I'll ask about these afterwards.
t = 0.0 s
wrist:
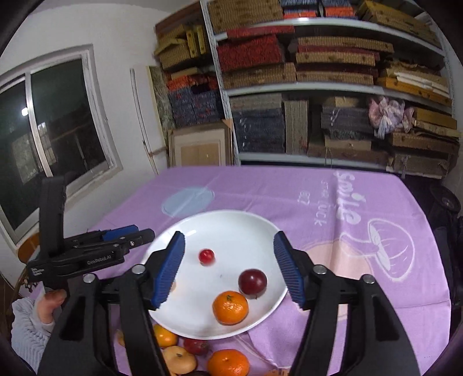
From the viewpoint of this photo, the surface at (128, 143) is 1289 millimetres away.
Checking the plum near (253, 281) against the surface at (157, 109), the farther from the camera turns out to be the surface at (157, 109).
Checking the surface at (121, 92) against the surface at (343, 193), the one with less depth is the surface at (343, 193).
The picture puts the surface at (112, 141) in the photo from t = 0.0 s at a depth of 1179 millimetres.
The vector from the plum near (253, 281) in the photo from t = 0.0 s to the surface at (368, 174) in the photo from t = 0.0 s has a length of 511 millimetres.
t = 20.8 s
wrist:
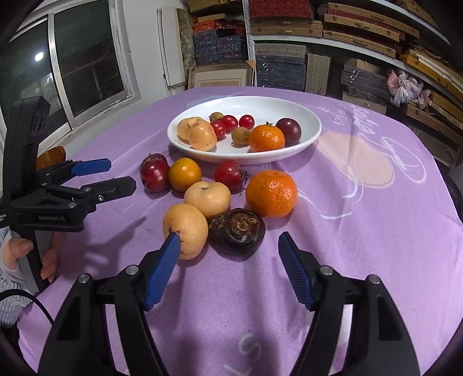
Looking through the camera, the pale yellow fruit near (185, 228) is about 127 millimetres away.
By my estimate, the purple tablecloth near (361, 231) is 144 millimetres from the camera.
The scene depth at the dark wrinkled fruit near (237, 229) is 141 millimetres.
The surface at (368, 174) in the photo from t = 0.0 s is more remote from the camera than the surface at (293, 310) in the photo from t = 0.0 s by 250 millimetres.
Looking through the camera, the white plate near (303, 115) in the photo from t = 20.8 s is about 289 millimetres away.
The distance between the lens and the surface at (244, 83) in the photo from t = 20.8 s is 1198 millimetres.
